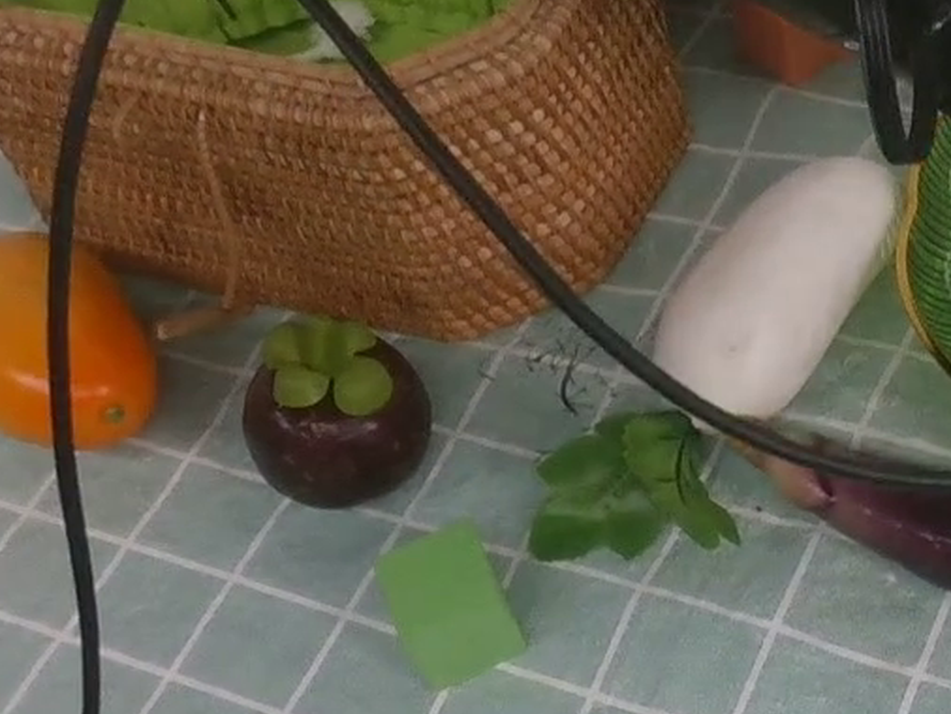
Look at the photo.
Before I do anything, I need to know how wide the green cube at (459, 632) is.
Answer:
Around 3.5 cm, I'd say.
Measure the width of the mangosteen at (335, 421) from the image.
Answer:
Looks like 6.3 cm.
